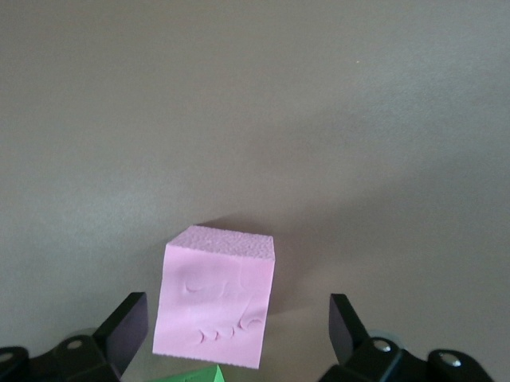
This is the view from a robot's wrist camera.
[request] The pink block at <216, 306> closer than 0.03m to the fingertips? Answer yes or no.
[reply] yes
